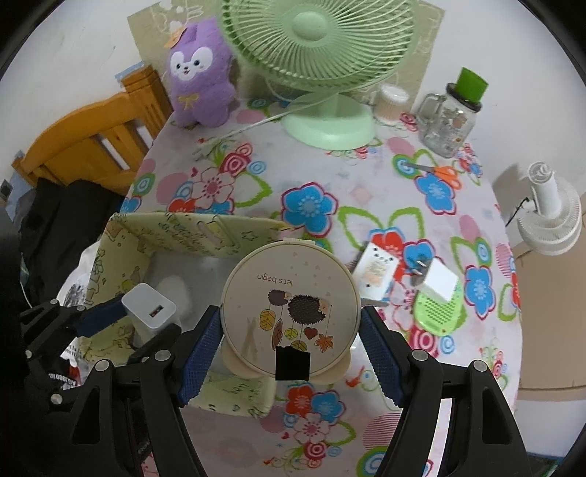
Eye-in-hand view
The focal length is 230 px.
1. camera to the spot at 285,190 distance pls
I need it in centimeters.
31.0
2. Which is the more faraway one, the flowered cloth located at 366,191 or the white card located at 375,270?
flowered cloth
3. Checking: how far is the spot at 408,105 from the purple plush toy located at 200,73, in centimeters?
43.8
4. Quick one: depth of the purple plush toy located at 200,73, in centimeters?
27.3
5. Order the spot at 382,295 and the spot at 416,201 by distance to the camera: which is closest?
spot at 382,295
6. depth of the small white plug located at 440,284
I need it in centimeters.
22.2
